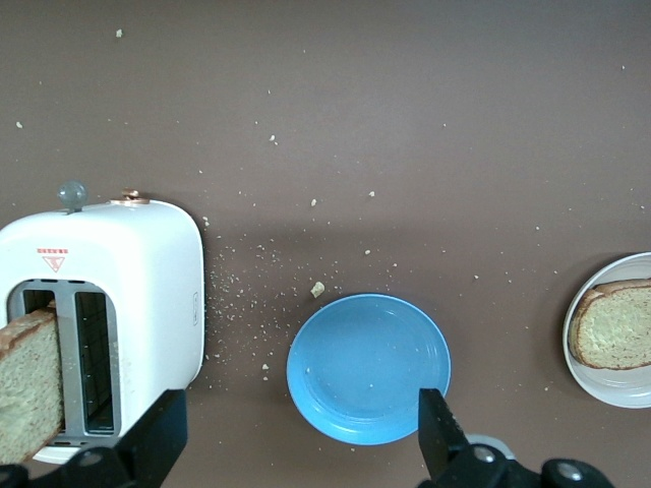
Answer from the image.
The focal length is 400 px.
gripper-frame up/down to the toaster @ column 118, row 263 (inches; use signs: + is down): -1.5
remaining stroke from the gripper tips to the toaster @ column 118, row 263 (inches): 5.9
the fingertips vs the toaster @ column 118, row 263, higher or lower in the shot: lower
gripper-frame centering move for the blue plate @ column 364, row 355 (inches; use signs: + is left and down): [-2.1, 3.9]
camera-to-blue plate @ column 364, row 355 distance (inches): 19.4
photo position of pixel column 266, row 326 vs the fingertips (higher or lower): higher
